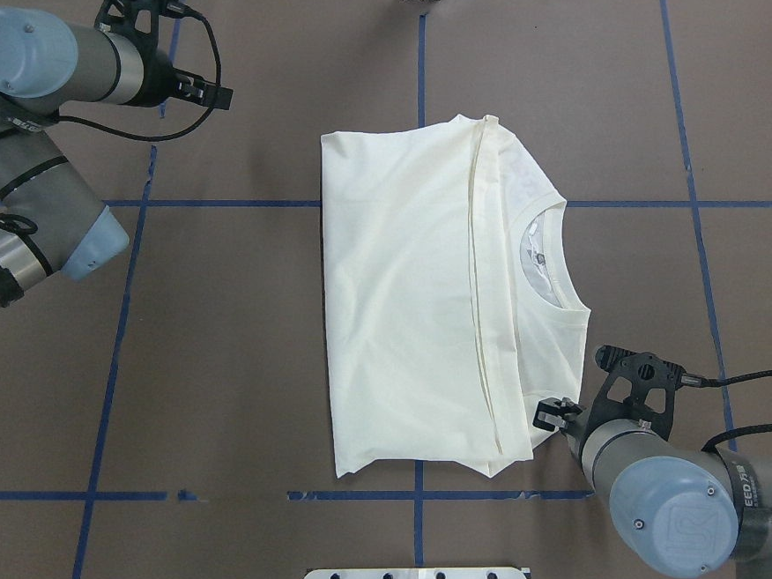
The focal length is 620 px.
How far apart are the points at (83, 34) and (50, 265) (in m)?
0.226
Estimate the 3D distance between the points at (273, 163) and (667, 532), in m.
0.733
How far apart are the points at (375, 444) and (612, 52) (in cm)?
71.6
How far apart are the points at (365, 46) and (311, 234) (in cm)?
33.8
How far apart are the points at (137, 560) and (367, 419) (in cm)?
31.4
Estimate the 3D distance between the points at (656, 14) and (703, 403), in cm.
64.2
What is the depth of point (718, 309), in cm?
84.8
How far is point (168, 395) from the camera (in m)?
0.795
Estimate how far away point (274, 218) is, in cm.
88.9
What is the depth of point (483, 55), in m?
0.991
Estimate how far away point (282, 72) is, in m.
0.979
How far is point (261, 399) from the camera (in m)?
0.796
